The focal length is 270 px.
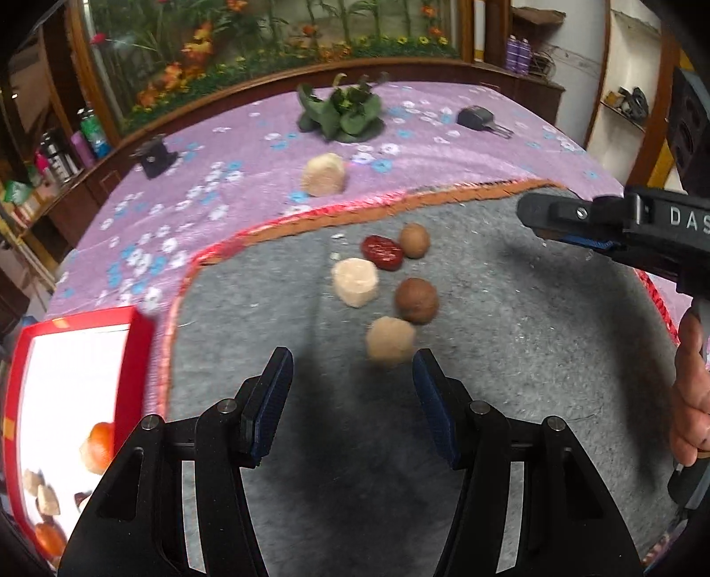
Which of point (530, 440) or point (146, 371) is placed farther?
point (146, 371)

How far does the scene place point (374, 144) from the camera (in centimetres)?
29.9

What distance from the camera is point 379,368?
0.142m

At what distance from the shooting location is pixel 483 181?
228mm

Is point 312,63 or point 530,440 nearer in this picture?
point 530,440

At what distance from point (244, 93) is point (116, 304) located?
115.9 cm

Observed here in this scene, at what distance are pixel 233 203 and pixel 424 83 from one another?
0.531 m

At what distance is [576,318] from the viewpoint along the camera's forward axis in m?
0.144

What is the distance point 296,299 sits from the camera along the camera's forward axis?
17.2cm

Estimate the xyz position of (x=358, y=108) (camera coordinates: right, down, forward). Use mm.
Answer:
(9, -236, 298)

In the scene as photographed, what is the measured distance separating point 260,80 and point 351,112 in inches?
39.01

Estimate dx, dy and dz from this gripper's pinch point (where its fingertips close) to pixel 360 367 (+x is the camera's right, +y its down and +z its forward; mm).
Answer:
(5, 7, 13)

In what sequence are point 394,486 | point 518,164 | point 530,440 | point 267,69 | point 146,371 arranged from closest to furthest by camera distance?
point 530,440, point 394,486, point 146,371, point 518,164, point 267,69

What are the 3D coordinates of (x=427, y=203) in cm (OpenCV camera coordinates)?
(6.2, -7.1, 21.0)

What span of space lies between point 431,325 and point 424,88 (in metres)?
0.549

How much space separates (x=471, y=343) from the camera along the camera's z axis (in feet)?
0.478

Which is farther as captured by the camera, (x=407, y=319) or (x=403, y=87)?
(x=403, y=87)

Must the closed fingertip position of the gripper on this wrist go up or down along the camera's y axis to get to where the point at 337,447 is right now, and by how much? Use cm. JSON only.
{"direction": "down", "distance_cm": 4.3}

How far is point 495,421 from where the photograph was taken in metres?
0.066

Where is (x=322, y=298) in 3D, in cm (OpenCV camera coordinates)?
(-1.8, 0.5, 17.1)

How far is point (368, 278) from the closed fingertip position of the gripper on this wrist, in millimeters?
53

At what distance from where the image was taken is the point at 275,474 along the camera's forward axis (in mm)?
111

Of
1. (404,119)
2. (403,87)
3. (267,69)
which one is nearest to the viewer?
(404,119)

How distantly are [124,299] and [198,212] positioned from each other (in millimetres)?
123

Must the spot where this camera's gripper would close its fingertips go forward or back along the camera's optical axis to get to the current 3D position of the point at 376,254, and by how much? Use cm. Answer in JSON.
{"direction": "forward", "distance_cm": 4.3}

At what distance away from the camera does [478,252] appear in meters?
0.183

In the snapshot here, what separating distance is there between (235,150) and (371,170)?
233mm
